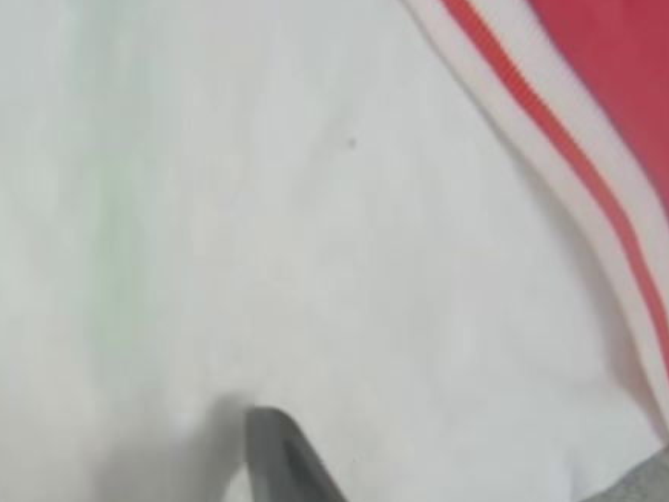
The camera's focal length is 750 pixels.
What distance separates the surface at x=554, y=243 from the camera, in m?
About 0.135 meters.
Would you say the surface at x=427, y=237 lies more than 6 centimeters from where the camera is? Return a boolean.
True
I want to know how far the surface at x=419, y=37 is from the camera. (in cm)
About 12.0 centimeters.
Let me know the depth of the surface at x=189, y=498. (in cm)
About 9.6 centimeters.
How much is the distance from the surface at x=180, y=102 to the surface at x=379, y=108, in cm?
About 3.1 centimeters.
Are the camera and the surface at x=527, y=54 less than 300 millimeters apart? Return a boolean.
True
